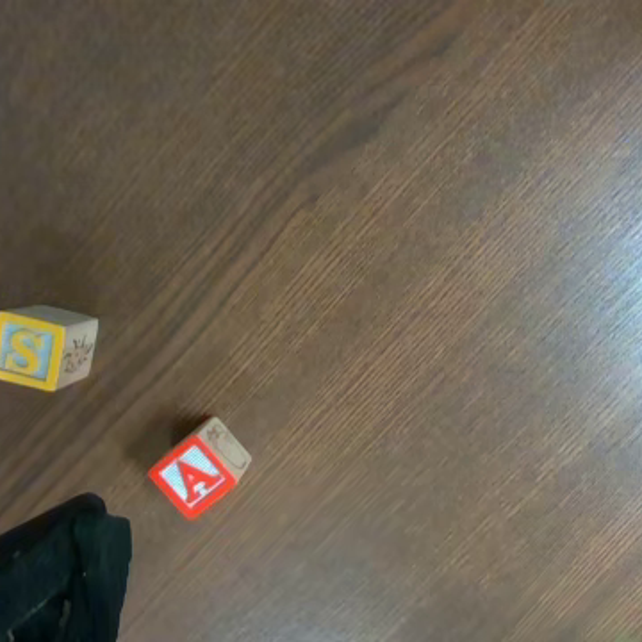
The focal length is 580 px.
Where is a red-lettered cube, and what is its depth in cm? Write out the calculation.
Location: (197, 473)
Edge pixels: (168, 498), (235, 440)
Span in the image = sqrt((235 - 168)^2 + (498 - 440)^2) = 89 px
Physical span ≈ 3.9 cm
Depth = focal length * physical span / span in the image = 580 * 3.9 / 89 = 25.4 cm
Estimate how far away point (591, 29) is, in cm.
27.3
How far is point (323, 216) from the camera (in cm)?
28.0
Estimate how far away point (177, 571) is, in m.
0.300
